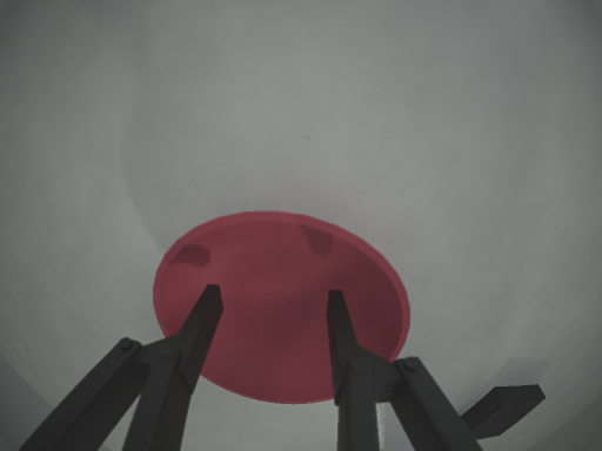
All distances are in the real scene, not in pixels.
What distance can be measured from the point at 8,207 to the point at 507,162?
1.036ft

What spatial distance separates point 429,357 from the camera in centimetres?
13.4

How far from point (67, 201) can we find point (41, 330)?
0.20 metres

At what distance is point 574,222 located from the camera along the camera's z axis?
0.10 metres

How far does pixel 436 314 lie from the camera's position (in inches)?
4.75

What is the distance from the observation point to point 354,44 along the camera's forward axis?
7.8cm

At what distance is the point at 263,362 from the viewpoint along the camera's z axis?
0.12m

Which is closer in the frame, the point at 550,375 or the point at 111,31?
the point at 111,31

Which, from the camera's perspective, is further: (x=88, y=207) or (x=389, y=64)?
(x=88, y=207)

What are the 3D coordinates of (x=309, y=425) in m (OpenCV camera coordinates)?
(0.007, 0.161, 0.171)

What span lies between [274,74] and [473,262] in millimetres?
120

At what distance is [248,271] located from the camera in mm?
111

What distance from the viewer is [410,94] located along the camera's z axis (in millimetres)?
84

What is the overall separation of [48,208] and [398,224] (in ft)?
0.64

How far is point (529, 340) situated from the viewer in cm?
13.0

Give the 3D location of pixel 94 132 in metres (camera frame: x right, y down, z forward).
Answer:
(-0.098, -0.044, 0.094)

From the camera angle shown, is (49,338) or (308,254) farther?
(49,338)
